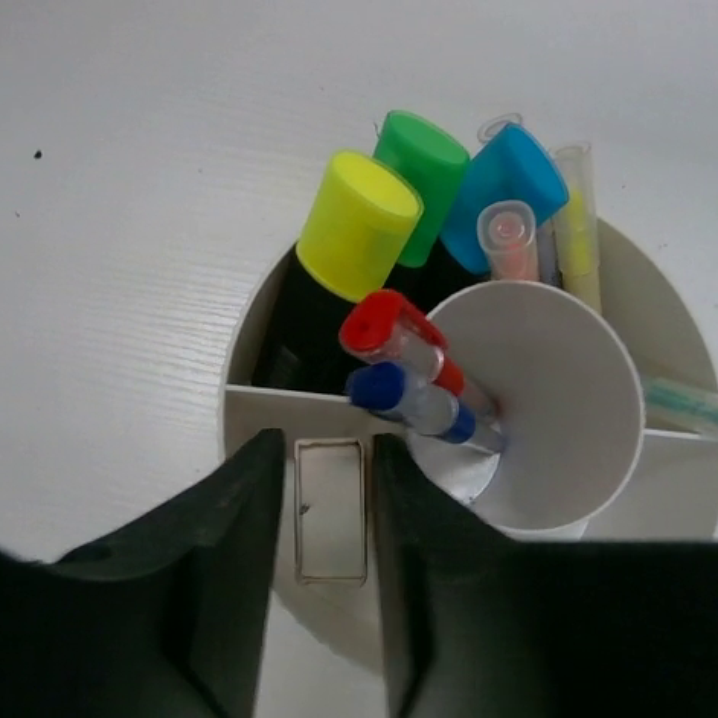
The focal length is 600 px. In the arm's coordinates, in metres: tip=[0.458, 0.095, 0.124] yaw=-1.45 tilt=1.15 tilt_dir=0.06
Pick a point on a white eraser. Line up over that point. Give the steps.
White eraser: at (331, 511)
Spot straight below the gripper: (325, 443)
Error right in the image: about 0.000 m
Error up in the image: about -0.017 m
Image right, in the arm's axes = (cos(yaw), sin(yaw)) = (cos(-1.45), sin(-1.45)) = (0.121, -0.993)
Image up, in the arm's axes = (-sin(yaw), cos(yaw)) = (0.993, 0.121)
Move = error right * image right + error up * image up = 0.000 * (0.121, -0.993) + (-0.017) * (0.993, 0.121) = (-0.017, -0.002) m
New position = tip + move = (0.458, 0.095) + (-0.017, -0.002) = (0.441, 0.093) m
Length of the move = sqrt((-0.017)^2 + (-0.002)^2) = 0.017 m
Lined up already (within 0.02 m)? 0.017 < 0.02, so yes
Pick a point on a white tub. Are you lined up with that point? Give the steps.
White tub: at (689, 474)
Spot straight below the gripper: (325, 443)
Error right in the image: about 0.102 m
Error up in the image: about -0.006 m
Image right, in the arm's axes = (cos(yaw), sin(yaw)) = (cos(-1.45), sin(-1.45)) = (0.121, -0.993)
Image up, in the arm's axes = (-sin(yaw), cos(yaw)) = (0.993, 0.121)
Move = error right * image right + error up * image up = 0.102 * (0.121, -0.993) + (-0.006) * (0.993, 0.121) = (0.006, -0.102) m
New position = tip + move = (0.458, 0.095) + (0.006, -0.102) = (0.464, -0.007) m
Length of the move = sqrt(0.006^2 + (-0.102)^2) = 0.102 m
Lined up (within 0.02 m)? 0.102 >= 0.02, so no
